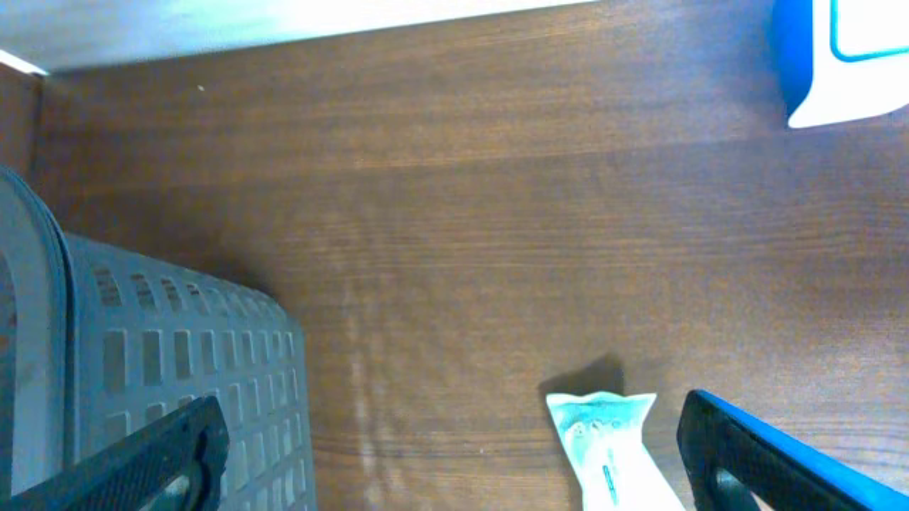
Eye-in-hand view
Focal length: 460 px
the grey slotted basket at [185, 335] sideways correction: 15.6 centimeters left
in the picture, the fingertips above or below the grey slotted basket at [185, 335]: below
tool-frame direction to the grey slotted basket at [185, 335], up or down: down
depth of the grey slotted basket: 26.4 centimeters
